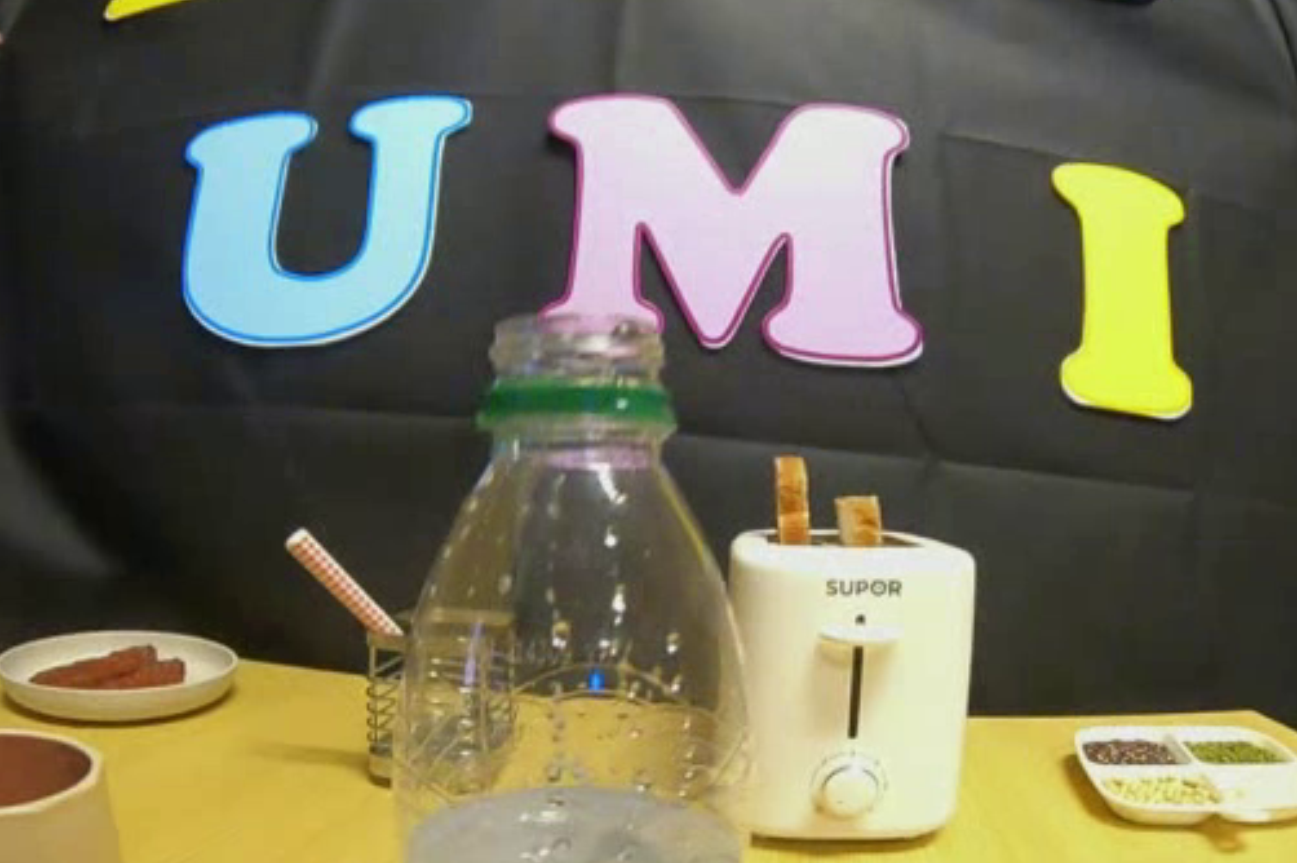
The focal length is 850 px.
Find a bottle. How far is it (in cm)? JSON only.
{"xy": [567, 748], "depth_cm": 12.7}
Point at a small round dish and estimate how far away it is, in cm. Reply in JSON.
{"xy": [73, 704], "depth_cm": 50.5}
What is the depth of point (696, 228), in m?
0.705
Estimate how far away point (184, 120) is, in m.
0.776
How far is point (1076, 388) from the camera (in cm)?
67.1
